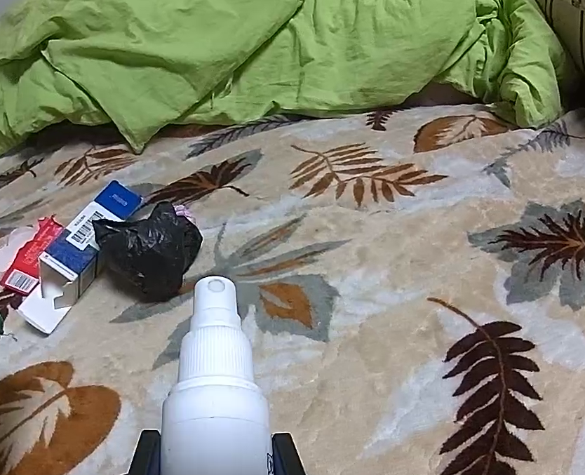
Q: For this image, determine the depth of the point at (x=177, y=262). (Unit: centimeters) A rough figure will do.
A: 29
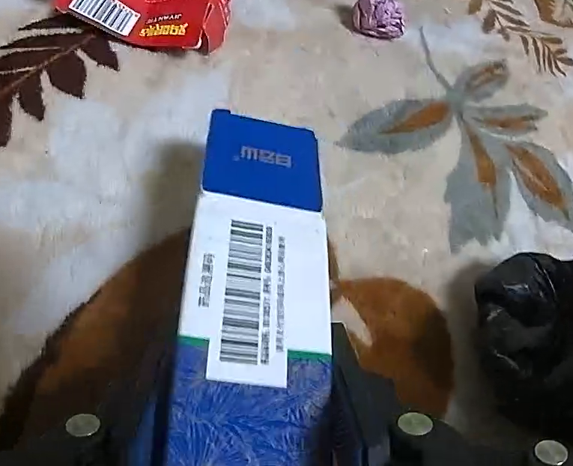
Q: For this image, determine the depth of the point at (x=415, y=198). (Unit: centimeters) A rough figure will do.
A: 19
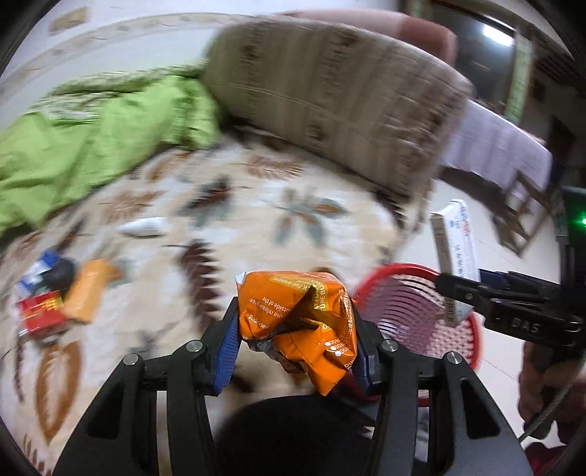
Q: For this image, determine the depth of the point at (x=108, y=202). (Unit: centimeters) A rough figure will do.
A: 39
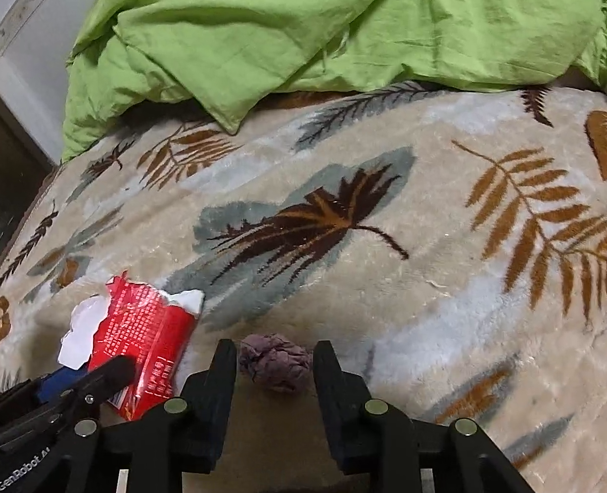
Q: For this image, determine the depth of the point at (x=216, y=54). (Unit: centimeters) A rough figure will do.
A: 26
